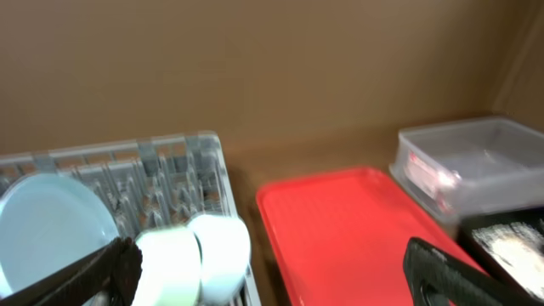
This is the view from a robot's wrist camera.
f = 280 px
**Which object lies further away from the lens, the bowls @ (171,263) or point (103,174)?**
point (103,174)

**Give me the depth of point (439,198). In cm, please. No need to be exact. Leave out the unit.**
51

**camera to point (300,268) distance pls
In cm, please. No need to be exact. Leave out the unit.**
43

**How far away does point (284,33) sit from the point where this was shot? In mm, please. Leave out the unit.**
610

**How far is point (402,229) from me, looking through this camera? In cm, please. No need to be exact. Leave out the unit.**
50

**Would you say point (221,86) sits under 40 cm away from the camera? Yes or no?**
No

